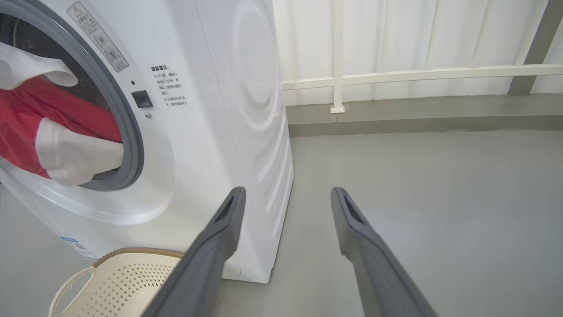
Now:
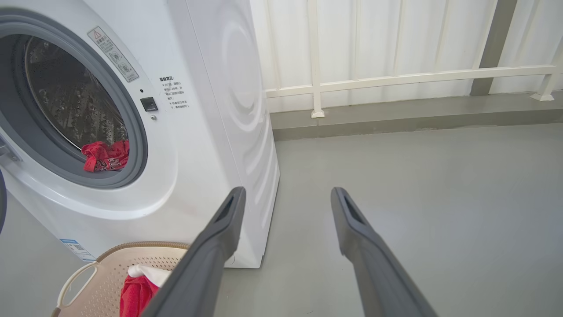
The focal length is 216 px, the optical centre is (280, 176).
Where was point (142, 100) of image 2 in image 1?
[134, 94]
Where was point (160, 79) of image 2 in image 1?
[152, 68]
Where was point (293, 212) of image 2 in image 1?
[307, 219]
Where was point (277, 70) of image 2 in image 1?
[295, 61]
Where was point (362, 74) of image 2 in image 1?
[388, 66]
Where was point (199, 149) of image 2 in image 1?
[201, 154]
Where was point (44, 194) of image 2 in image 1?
[40, 192]
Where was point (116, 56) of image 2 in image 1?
[101, 39]
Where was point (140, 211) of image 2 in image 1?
[139, 217]
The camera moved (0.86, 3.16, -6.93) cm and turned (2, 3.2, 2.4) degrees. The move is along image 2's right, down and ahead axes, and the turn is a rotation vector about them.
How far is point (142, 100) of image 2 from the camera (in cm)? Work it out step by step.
Match in image 1: (134, 94)
Lens distortion: small
Without the rotation = (134, 94) rotated by (-2, -3.2, -2.4) degrees = (114, 106)
Disparity in x = 114 - 142 = -28 px
Pixels from centre = 114 - 280 = -166 px
Depth = (focal length * move right - pixels from centre * move ahead) / disparity = (216 * 0.86 - (-166) * (-6.93)) / (-28) = (185.76 - 1150.38) / (-28) = -964.62 / (-28) = 34.5 cm
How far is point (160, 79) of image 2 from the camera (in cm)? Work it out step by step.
Match in image 1: (152, 68)
Lens distortion: small
Without the rotation = (152, 68) rotated by (-2, -3.2, -2.4) degrees = (133, 79)
Disparity in x = 133 - 160 = -27 px
Pixels from centre = 133 - 280 = -147 px
Depth = (focal length * move right - pixels from centre * move ahead) / disparity = (216 * 0.86 - (-147) * (-6.93)) / (-27) = (185.76 - 1018.71) / (-27) = -832.95 / (-27) = 30.9 cm
